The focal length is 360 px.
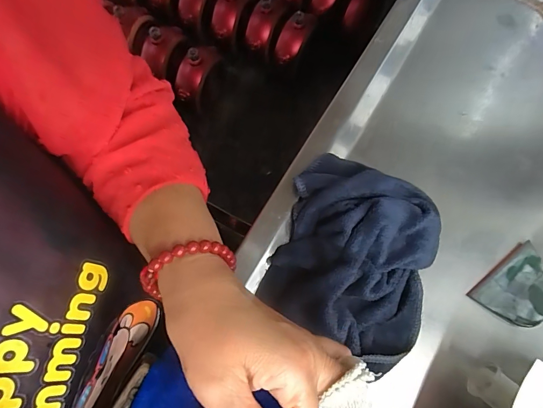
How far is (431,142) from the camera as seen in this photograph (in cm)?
53.8

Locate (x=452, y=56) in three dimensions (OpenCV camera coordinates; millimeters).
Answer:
(237, -191, 466)

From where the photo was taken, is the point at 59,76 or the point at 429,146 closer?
the point at 59,76

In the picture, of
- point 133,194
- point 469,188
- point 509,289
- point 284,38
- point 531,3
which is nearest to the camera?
point 133,194

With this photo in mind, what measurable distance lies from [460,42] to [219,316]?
46.2 centimetres

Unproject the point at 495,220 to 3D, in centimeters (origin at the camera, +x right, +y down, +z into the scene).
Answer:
(33.2, 2.6, 51.6)

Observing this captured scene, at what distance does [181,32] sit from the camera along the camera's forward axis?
0.80 meters

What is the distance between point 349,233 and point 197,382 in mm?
170

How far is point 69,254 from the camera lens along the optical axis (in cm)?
22.1

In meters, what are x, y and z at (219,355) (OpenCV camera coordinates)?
(-0.025, 0.074, 0.173)

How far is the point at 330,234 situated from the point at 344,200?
33mm

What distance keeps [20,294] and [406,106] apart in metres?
0.50

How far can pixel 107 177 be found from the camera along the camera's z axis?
267mm

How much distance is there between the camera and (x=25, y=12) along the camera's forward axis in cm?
19.6

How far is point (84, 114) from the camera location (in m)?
0.25

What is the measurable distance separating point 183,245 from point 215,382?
0.256 ft

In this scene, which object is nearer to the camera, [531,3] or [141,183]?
[141,183]

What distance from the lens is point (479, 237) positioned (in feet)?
1.74

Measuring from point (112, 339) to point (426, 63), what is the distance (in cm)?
48.5

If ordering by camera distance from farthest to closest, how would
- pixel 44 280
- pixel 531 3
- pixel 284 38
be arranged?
pixel 284 38, pixel 531 3, pixel 44 280

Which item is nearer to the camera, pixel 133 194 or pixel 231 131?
pixel 133 194

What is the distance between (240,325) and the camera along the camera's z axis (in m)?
0.18

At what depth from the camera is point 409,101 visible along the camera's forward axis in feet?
1.68
